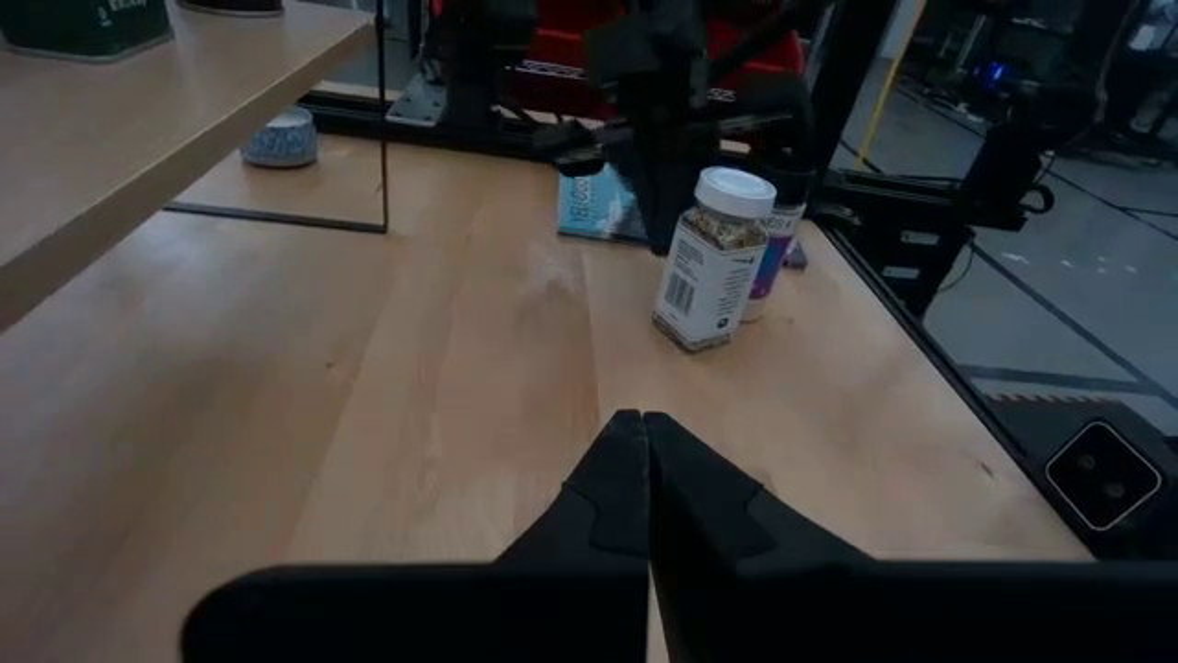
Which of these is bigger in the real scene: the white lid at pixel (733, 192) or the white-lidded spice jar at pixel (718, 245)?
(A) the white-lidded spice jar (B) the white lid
A

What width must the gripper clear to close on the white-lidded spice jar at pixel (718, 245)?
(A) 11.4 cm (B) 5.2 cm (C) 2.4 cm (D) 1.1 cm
B

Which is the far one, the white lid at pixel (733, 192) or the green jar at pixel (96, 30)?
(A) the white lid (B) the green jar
A

